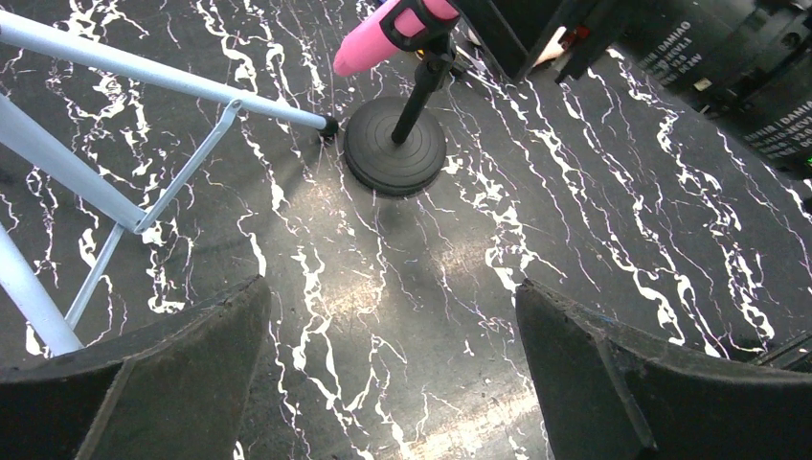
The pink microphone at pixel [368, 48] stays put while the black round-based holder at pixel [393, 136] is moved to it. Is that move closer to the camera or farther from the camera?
closer

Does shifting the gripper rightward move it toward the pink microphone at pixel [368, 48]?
no

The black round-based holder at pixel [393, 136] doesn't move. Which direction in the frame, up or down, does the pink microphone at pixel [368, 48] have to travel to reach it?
down

